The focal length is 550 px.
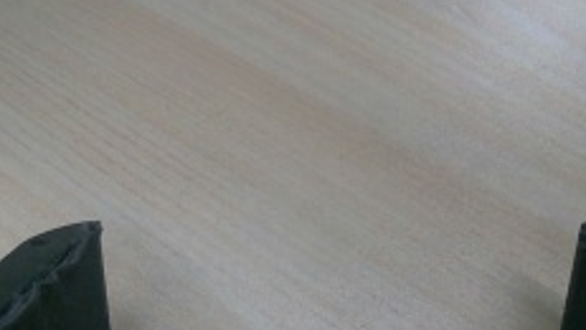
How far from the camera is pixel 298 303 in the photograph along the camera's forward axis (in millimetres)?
103

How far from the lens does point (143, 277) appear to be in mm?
105

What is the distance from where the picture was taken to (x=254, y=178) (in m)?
0.118

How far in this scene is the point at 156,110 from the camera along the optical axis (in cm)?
12.8

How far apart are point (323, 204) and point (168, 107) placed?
0.043 metres

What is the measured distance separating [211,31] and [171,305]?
0.235 feet

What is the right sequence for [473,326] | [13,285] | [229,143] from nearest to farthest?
[13,285], [473,326], [229,143]

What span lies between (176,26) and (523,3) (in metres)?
0.091

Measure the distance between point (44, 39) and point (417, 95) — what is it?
9.3 cm

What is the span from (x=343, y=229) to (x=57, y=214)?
0.059 meters

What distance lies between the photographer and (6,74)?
133 mm

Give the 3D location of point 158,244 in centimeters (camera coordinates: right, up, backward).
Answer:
(-2.7, -1.6, -10.9)

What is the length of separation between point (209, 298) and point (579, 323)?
0.063 m

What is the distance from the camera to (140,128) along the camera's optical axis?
4.92 inches

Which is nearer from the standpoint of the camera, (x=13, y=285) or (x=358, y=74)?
(x=13, y=285)

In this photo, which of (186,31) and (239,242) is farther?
(186,31)

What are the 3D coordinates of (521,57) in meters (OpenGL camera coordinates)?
(0.056, 0.026, -0.139)

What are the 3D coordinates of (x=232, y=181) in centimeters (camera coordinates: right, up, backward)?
(-1.3, -0.4, -11.8)

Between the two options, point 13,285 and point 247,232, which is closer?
point 13,285

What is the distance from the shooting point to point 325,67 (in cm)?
13.6

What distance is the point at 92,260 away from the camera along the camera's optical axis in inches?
3.16

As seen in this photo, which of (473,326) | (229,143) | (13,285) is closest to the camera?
(13,285)

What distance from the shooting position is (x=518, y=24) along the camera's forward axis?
0.475ft
